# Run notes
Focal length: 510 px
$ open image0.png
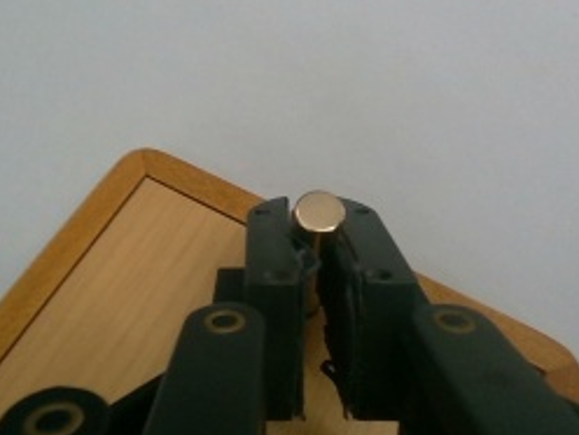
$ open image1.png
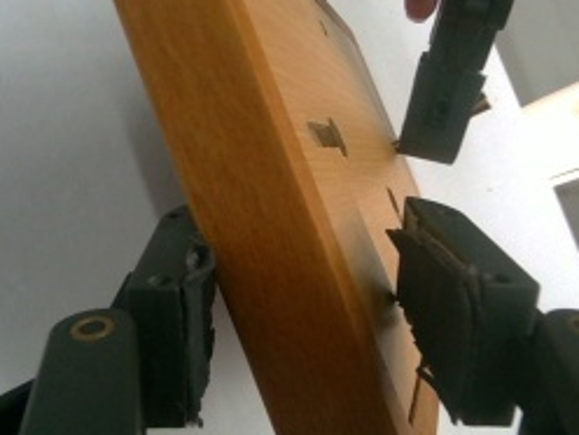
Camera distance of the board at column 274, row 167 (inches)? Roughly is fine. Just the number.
3

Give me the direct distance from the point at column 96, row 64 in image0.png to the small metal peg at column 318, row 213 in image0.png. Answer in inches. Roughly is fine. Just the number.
5

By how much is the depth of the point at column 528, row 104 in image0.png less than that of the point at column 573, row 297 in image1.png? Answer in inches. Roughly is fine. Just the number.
8

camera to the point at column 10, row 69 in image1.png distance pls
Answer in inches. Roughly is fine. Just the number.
5

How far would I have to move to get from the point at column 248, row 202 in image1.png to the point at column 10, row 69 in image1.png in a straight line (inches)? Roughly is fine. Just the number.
4

